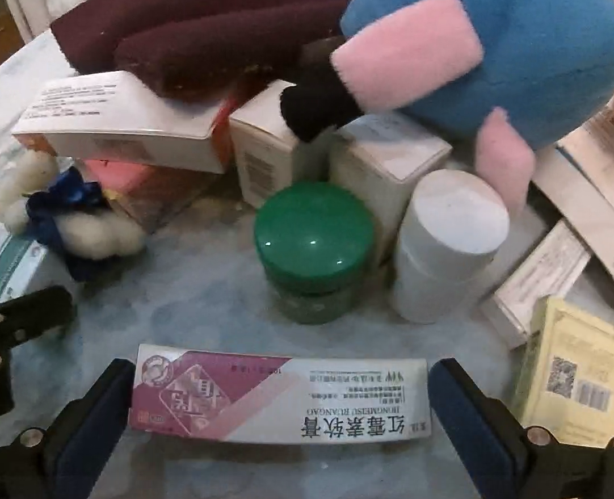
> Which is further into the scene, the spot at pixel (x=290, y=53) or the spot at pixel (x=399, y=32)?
The spot at pixel (x=290, y=53).
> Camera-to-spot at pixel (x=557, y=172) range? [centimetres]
Approximately 14.1 cm.
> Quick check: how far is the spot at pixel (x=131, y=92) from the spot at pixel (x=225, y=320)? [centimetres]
Approximately 10.8 cm.
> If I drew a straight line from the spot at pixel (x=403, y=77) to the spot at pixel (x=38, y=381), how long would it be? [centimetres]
Approximately 19.4 cm.
